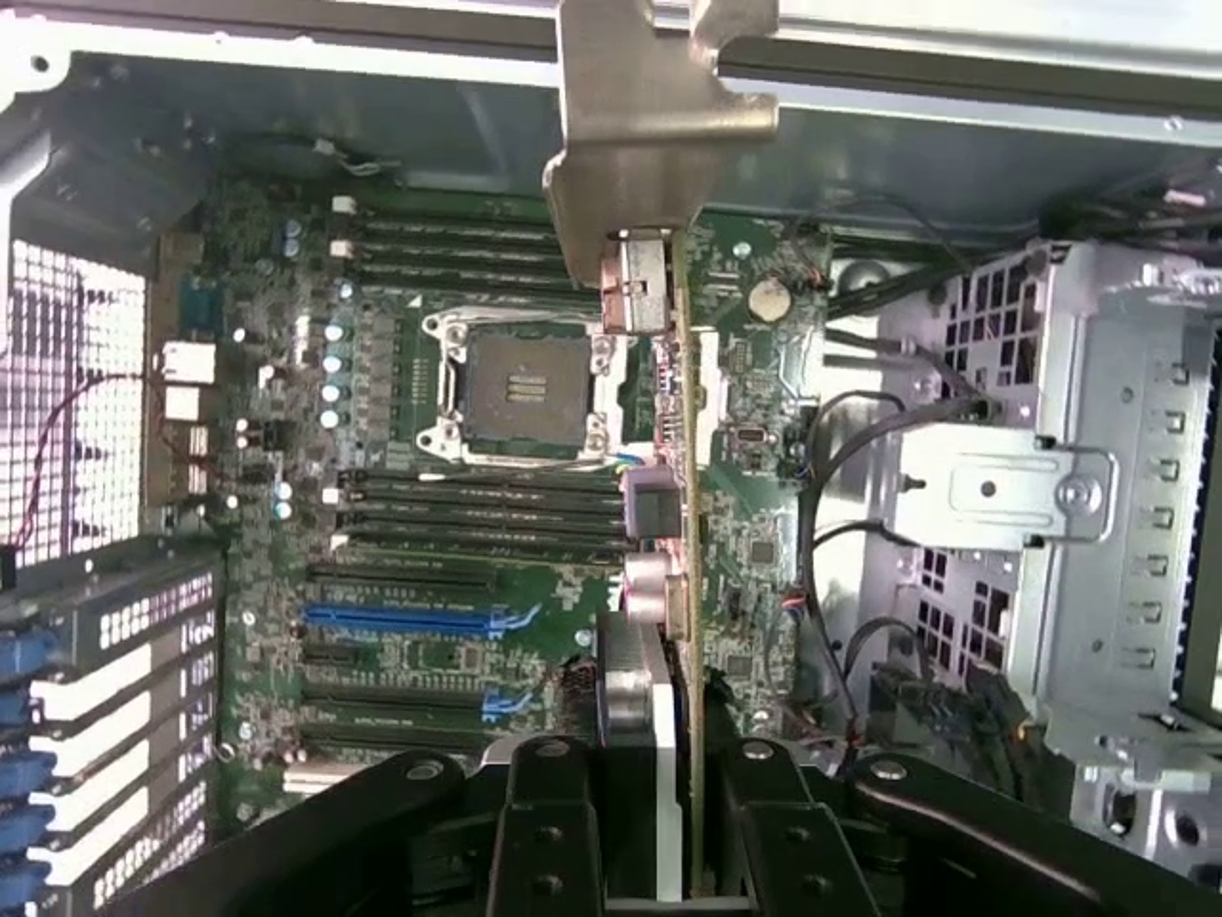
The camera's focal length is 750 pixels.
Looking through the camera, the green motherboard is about 36.2 cm away.
